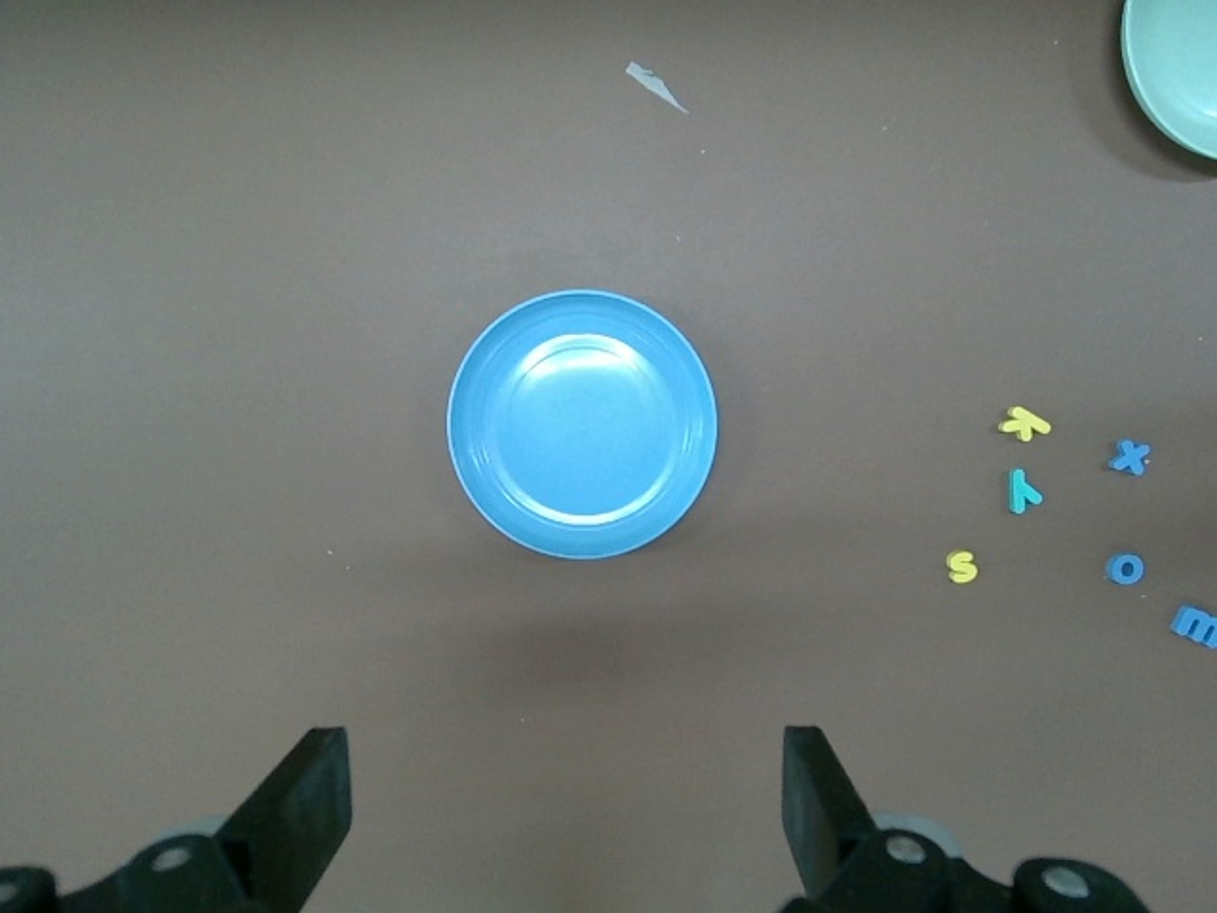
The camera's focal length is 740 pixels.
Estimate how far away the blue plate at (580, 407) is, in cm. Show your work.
True size ≈ 19.7 cm
Edges: (447, 425), (715, 425)
Apparent size = 715 - 447 = 268 px
Depth = focal length · true size / apparent size = 740 · 19.7 / 268 = 54.4 cm
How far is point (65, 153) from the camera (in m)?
0.54
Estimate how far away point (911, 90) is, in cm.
53.8
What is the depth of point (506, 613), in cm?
57.9
